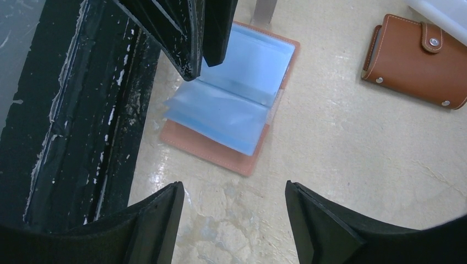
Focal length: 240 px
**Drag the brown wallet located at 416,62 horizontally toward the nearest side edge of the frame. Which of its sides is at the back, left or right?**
left

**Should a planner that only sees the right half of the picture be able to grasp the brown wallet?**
yes

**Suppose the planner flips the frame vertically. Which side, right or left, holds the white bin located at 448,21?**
right

